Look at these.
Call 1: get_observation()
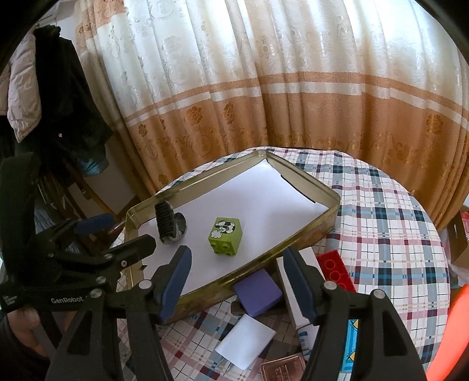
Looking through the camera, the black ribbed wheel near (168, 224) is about 24.1 cm away.
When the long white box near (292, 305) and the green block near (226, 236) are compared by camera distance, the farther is the green block.
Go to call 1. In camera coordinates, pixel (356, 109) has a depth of 36.2 cm.
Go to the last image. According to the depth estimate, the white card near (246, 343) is 13.3 cm from the camera.
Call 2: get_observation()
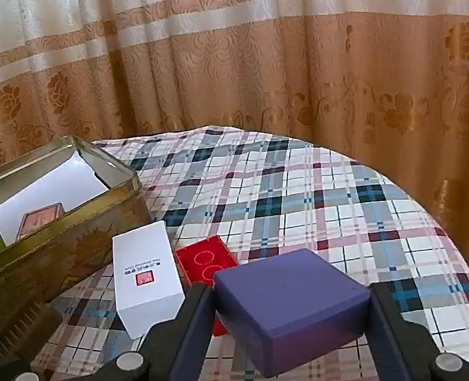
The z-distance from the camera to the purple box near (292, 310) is 9.8 cm.
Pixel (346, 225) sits 24.4 cm from the camera.
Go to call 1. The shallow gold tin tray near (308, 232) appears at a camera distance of 19.0 cm.
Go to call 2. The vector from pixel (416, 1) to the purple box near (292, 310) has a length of 59.8 cm.
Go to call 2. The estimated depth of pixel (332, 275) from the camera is 11.4 cm.
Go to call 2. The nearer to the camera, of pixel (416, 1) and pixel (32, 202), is pixel (32, 202).
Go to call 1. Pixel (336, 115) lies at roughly 42.6 cm from the camera.
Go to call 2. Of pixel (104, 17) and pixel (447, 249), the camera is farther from pixel (104, 17).
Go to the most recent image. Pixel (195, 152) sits 39.8 cm from the camera.
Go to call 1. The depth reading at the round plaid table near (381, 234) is 19.3 cm.
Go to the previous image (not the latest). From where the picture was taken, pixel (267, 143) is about 62.2 cm away.
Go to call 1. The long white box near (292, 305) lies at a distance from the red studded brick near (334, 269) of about 6.8 cm.
